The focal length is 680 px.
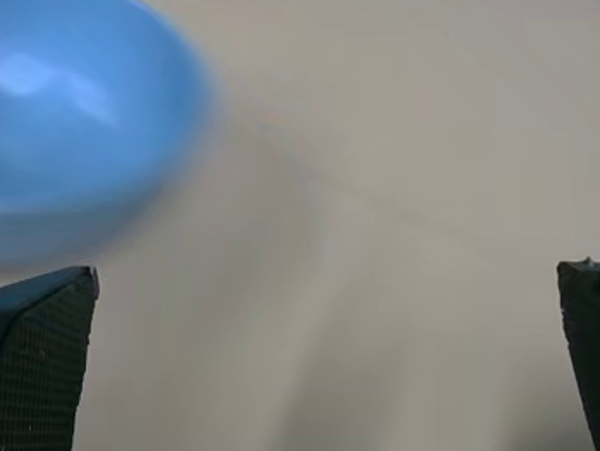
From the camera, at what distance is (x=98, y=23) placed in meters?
0.269

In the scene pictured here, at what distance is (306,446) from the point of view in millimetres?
224

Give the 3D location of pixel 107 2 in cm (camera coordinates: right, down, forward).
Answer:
(-7.7, -8.9, 26.6)

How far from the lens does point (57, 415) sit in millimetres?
84

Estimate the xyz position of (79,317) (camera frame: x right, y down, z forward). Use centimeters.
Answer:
(-3.1, 1.3, 9.4)

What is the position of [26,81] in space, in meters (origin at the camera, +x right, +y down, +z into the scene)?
(-0.111, -0.058, 0.268)

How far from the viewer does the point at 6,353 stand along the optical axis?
7.0cm

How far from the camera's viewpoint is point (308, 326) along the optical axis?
0.255 metres

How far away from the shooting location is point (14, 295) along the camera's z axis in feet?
0.268

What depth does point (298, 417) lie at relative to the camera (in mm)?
229

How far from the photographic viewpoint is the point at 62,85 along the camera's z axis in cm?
27.2

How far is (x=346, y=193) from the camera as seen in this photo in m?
0.312
